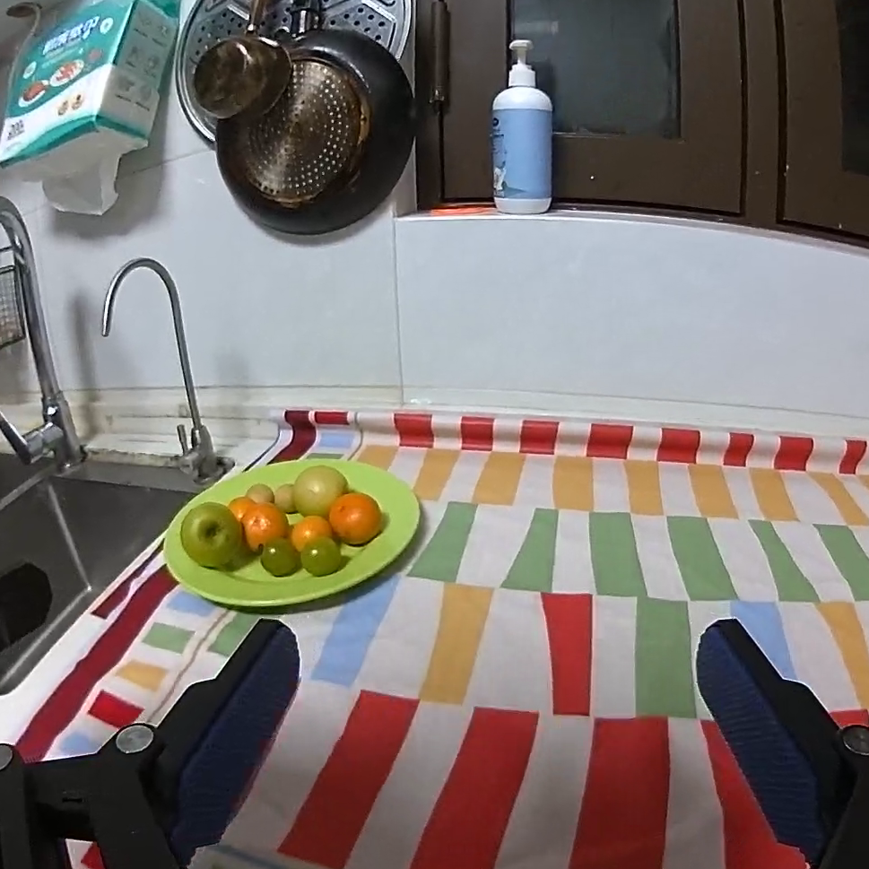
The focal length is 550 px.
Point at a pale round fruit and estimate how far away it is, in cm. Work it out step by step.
Pixel: (317, 486)
Opposite edges: (298, 512), (334, 469)
Apparent span = sqrt((334 - 298)^2 + (512 - 469)^2) = 56 px
True span ≈ 4.7 cm
Depth = focal length * true span / apparent span = 550 * 4.7 / 56 = 46.2 cm
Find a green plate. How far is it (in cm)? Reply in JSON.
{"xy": [232, 587], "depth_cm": 35.7}
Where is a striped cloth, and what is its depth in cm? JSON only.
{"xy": [501, 806], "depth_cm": 23.6}
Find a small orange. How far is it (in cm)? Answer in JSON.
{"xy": [357, 519], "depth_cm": 41.6}
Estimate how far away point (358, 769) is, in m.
0.253
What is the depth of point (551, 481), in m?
0.536
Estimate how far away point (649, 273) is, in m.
0.514
